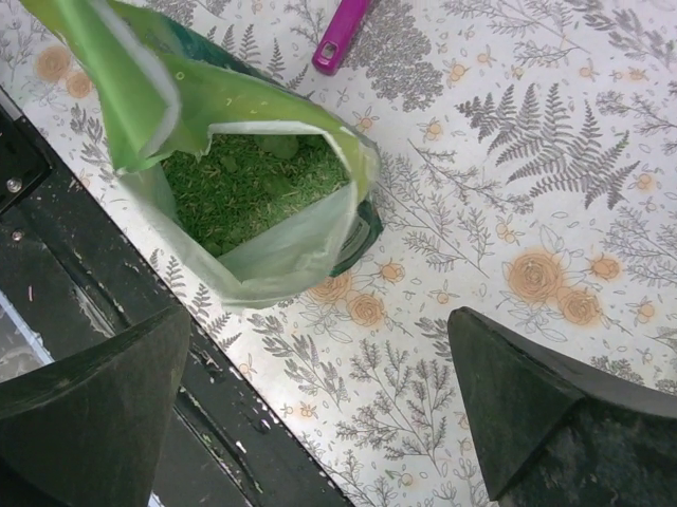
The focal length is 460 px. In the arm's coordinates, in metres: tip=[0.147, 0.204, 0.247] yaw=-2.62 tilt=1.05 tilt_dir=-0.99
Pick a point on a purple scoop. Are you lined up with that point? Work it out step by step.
Purple scoop: pixel (333, 47)
Spot straight below the gripper: (355, 330)
Offset right in the picture ≈ -0.013 m
Offset up in the picture ≈ 0.248 m
Picture right, in the arm's axes = (cos(yaw), sin(yaw)) = (cos(-2.62), sin(-2.62)) = (-0.867, -0.498)
Picture up, in the arm's axes = (-sin(yaw), cos(yaw)) = (0.498, -0.867)
Move = offset right * picture right + offset up * picture up = -0.013 * (-0.867, -0.498) + 0.248 * (0.498, -0.867) = (0.135, -0.209) m
Target = tip + move = (0.147, 0.204) + (0.135, -0.209) = (0.282, -0.005) m
Length of the move = sqrt(0.135^2 + (-0.209)^2) = 0.249 m
Lined up (within 0.02 m)? 0.249 >= 0.02, so no
